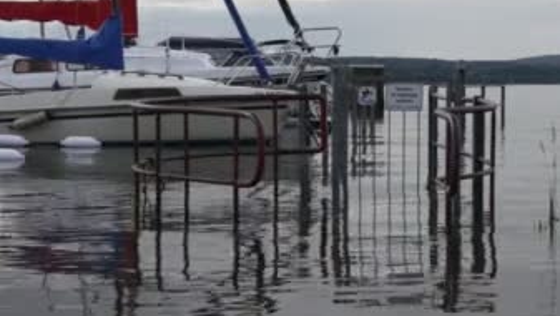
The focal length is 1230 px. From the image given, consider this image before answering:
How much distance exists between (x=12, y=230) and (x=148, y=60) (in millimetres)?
21991

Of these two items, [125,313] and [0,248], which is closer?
[125,313]

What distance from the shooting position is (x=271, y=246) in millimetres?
13093

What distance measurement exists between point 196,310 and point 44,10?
24955 mm

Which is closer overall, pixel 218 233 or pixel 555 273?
pixel 555 273

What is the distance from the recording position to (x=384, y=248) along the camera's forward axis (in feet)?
42.6

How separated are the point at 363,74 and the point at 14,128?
44.3 feet

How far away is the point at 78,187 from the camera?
21092 mm

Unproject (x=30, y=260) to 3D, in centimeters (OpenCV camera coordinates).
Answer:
(-246, 101, 1224)

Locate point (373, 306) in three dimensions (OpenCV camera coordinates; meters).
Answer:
(0.72, 1.15, 9.54)

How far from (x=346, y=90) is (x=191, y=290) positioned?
5.52m

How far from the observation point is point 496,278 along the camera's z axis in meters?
10.9

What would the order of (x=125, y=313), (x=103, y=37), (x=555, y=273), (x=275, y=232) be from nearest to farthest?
(x=125, y=313) → (x=555, y=273) → (x=275, y=232) → (x=103, y=37)

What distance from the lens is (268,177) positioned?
23.6 metres

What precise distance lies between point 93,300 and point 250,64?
26860mm

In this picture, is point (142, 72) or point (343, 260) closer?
point (343, 260)

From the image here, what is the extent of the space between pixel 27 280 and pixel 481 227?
6.00 m

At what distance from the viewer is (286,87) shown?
33.4m

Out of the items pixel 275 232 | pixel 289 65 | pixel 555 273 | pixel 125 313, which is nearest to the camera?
pixel 125 313

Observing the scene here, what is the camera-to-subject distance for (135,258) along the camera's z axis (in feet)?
39.9

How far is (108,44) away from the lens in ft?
97.2

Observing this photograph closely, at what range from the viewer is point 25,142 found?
104 ft

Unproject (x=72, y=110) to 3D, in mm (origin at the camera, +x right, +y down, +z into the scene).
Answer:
(-5320, -1211, 31819)
